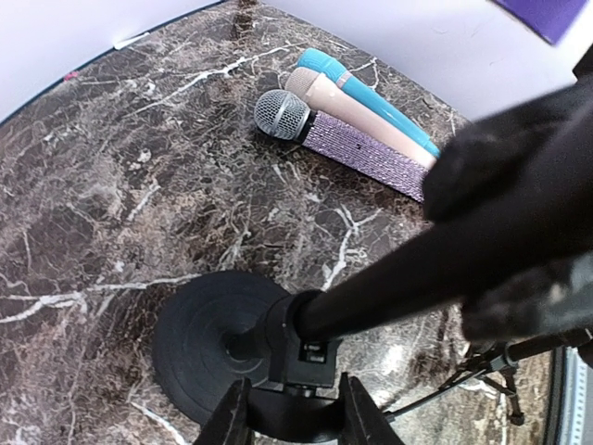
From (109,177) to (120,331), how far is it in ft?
0.440

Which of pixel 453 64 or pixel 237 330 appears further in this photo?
pixel 453 64

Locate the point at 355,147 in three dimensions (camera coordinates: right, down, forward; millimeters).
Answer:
(67, -76, 309)

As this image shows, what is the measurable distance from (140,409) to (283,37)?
52.6 centimetres

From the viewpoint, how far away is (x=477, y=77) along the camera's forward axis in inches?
20.43

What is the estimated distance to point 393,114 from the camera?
375 mm

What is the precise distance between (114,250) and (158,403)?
11.7 cm

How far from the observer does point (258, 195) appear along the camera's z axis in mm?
285

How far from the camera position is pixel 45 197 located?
21.8 cm

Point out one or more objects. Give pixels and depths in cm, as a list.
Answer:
- stand [208, 348]: 18.9 cm

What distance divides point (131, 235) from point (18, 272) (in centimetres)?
10.1

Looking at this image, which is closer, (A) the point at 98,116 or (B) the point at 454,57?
(A) the point at 98,116

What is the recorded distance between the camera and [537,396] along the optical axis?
10.20 inches

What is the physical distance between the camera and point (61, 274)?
0.195m

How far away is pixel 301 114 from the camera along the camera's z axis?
0.298 metres

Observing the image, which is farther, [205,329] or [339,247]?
[339,247]

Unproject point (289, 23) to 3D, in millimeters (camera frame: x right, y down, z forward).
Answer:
(2, -364, 501)

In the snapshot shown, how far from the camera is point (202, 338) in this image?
7.49 inches
